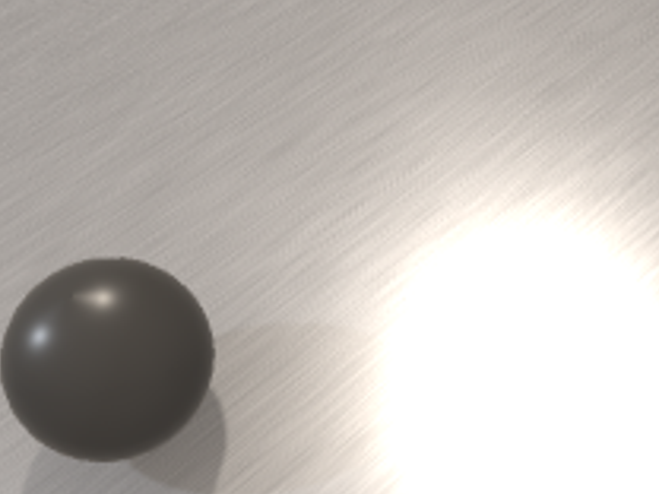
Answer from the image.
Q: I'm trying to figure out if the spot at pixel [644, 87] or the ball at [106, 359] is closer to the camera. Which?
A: The ball at [106, 359]
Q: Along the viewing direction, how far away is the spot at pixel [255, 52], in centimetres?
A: About 42.7 centimetres
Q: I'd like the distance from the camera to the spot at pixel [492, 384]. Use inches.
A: About 11.6 inches
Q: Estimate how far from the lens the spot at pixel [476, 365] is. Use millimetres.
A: About 301 millimetres
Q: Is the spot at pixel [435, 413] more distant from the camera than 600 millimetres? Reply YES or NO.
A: NO
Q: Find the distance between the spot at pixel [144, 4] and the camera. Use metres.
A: About 0.469 metres
